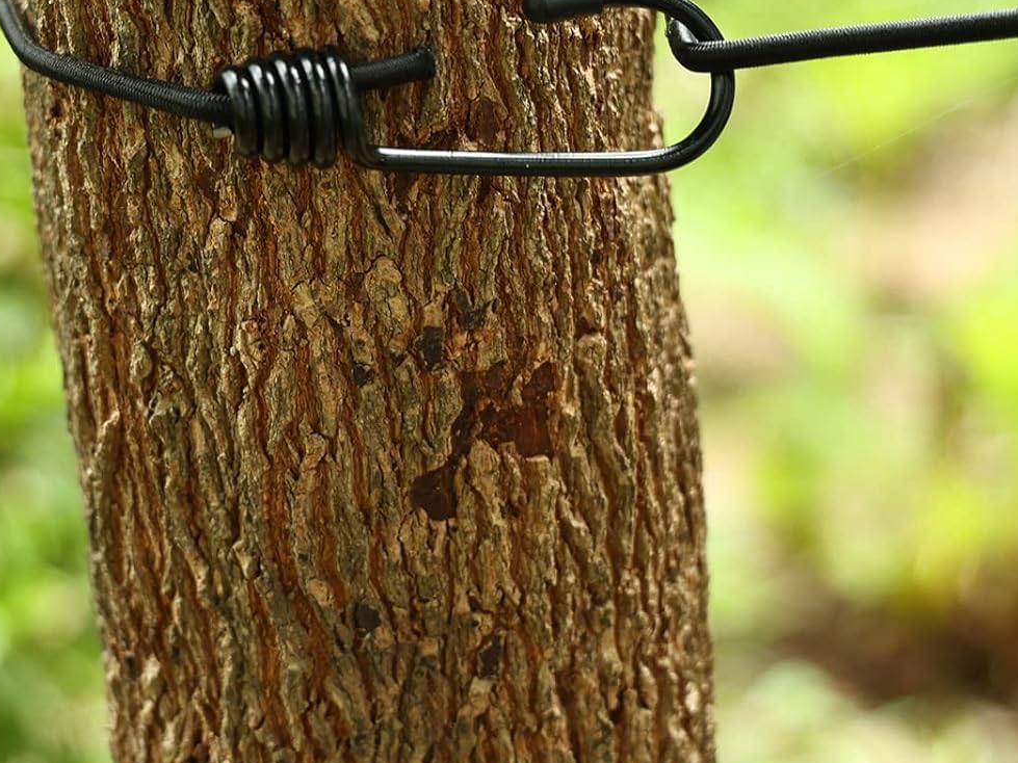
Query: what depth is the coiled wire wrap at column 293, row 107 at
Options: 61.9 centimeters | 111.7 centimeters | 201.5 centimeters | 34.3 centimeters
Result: 34.3 centimeters
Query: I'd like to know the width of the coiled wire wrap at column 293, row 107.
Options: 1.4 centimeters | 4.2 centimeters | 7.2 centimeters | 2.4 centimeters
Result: 1.4 centimeters
